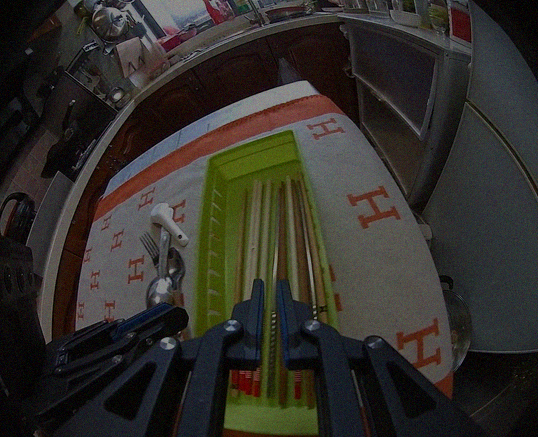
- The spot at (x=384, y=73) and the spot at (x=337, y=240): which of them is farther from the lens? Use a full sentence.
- Depth comparison of the spot at (x=384, y=73) and the spot at (x=337, y=240): the farther is the spot at (x=384, y=73).
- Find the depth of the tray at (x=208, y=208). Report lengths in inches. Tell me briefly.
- The depth of the tray at (x=208, y=208) is 8.8 inches.
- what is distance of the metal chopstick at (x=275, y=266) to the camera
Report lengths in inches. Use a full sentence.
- The metal chopstick at (x=275, y=266) is at a depth of 7.9 inches.
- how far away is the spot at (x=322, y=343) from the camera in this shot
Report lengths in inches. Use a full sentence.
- From the lens, the spot at (x=322, y=343) is about 2.7 inches away.
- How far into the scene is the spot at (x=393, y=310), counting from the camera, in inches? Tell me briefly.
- The depth of the spot at (x=393, y=310) is 5.9 inches.
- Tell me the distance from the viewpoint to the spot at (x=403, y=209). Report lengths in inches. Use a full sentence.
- The camera is separated from the spot at (x=403, y=209) by 7.4 inches.
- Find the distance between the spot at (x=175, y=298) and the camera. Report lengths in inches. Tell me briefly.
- The spot at (x=175, y=298) is at a depth of 8.5 inches.
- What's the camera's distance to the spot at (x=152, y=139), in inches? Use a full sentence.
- The estimated depth of the spot at (x=152, y=139) from the camera is 34.6 inches.
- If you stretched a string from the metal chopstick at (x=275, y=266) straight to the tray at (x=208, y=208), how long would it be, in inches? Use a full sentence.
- The distance from the metal chopstick at (x=275, y=266) to the tray at (x=208, y=208) is 3.9 inches.
